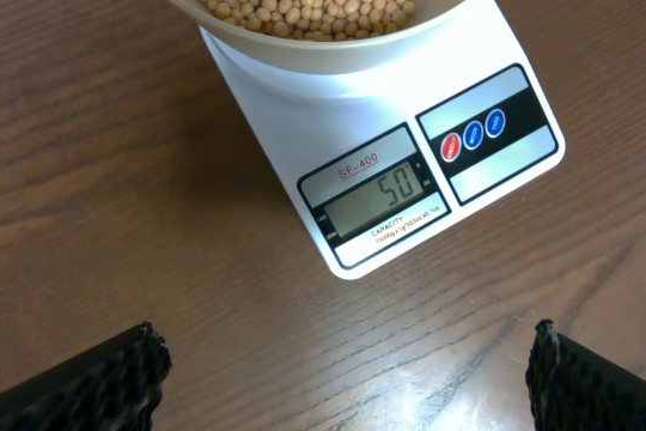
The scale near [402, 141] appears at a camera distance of 8.4 inches.
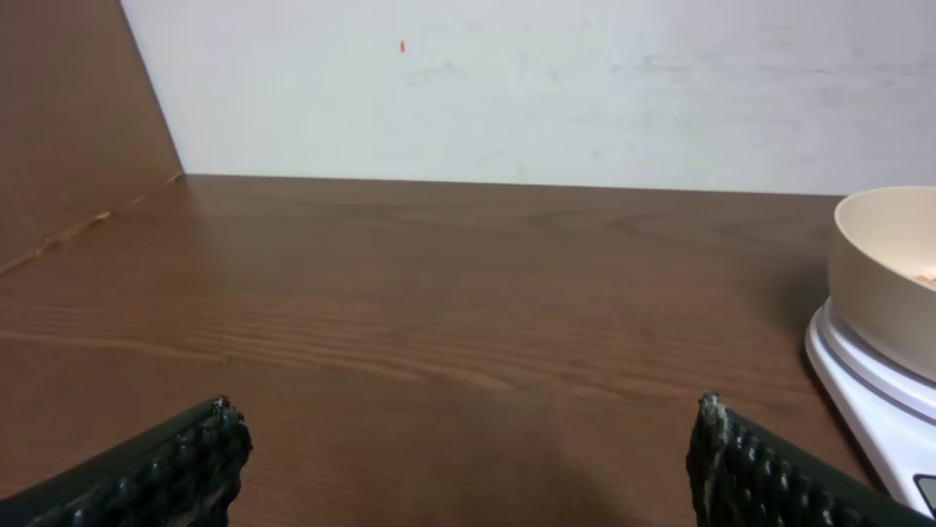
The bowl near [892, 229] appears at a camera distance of 13.2 inches.
